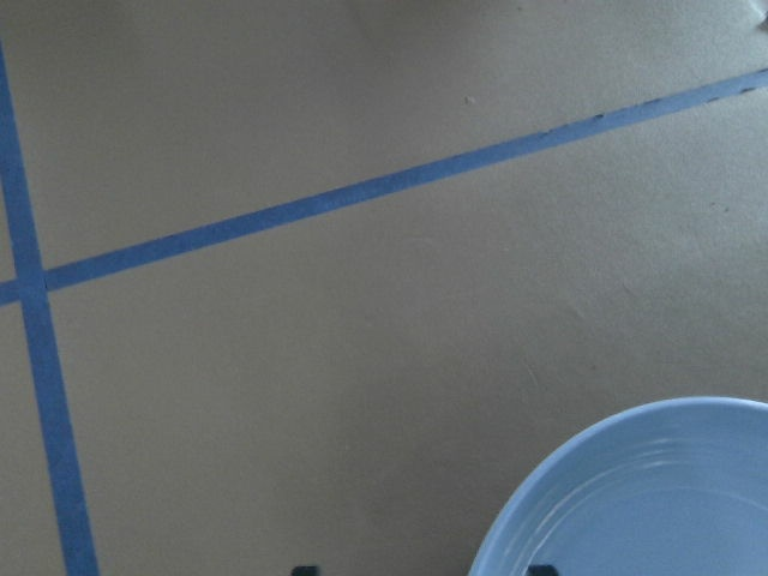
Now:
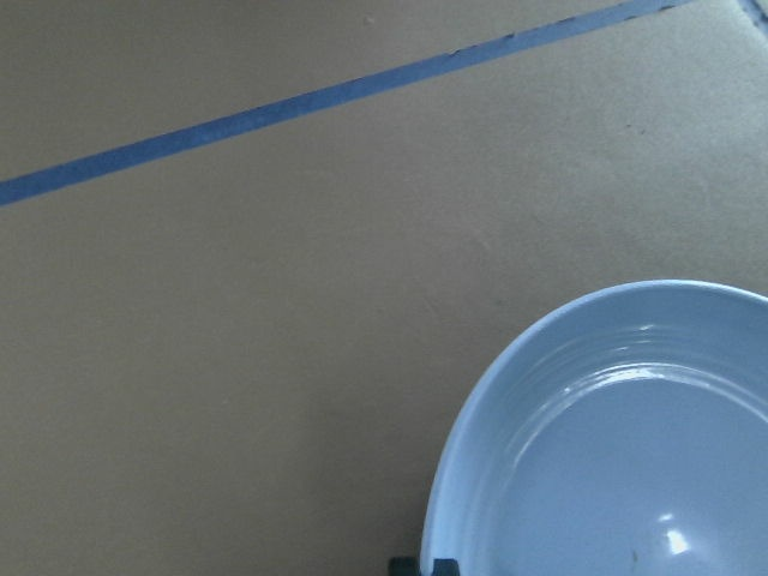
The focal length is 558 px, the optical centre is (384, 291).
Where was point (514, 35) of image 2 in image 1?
[603, 115]
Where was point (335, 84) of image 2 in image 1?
[440, 159]
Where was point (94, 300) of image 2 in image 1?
[230, 351]
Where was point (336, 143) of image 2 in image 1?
[442, 213]
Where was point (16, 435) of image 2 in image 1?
[162, 470]
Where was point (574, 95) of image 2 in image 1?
[660, 173]
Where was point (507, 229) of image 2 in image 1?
[599, 299]
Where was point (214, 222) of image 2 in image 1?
[334, 283]
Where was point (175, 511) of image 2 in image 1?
[300, 549]
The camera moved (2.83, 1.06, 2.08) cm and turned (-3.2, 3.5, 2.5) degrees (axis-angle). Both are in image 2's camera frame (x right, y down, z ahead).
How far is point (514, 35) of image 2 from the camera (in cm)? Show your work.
Same point in image 1: (603, 115)
Lens distortion: small
With the camera's turn undone = (603, 115) rotated by (3.2, -3.5, -2.5) degrees = (560, 76)
Parallax in x = 560 − 514 = 46 px
Pixels from centre = 560 − 384 = 176 px
Depth = (focal length × move right − pixels from centre × move ahead) / parallax = (558 × 2.83 − 176 × 2.08) / 46 = (1579.14 − 366.08) / 46 = 1213.06 / 46 = 26.4 cm
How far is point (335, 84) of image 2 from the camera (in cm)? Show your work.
Same point in image 1: (440, 159)
Lens distortion: small
With the camera's turn undone = (440, 159) rotated by (3.2, -3.5, -2.5) degrees = (400, 125)
Parallax in x = 400 − 335 = 65 px
Pixels from centre = 400 − 384 = 16 px
Depth = (focal length × move right − pixels from centre × move ahead) / parallax = (558 × 2.83 − 16 × 2.08) / 65 = (1579.14 − 33.28) / 65 = 1545.86 / 65 = 23.8 cm
